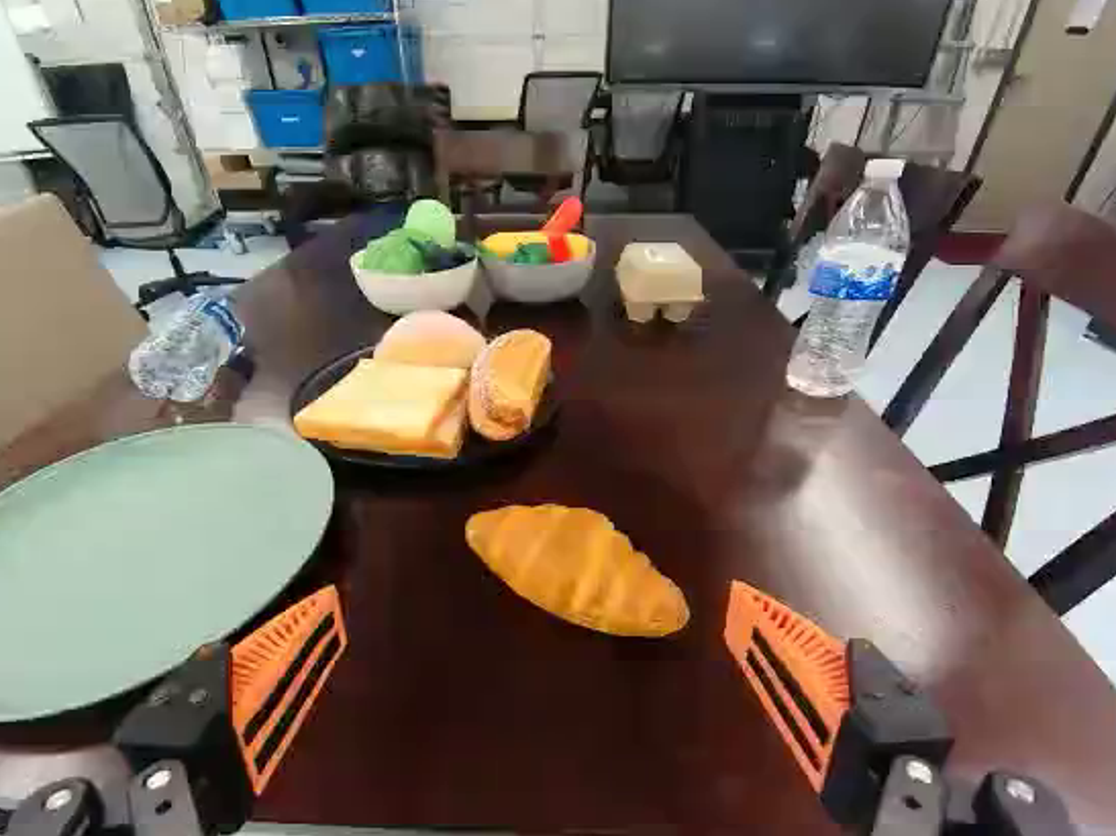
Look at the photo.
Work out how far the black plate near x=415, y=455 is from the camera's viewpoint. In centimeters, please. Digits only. 38.4
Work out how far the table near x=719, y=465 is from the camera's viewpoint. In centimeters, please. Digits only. 39.5
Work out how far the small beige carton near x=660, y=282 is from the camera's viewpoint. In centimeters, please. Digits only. 59.1
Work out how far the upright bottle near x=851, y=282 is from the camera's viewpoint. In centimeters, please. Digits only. 41.0
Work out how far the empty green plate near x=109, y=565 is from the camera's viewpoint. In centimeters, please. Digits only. 31.1
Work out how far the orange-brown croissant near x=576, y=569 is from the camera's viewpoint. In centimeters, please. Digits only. 26.4
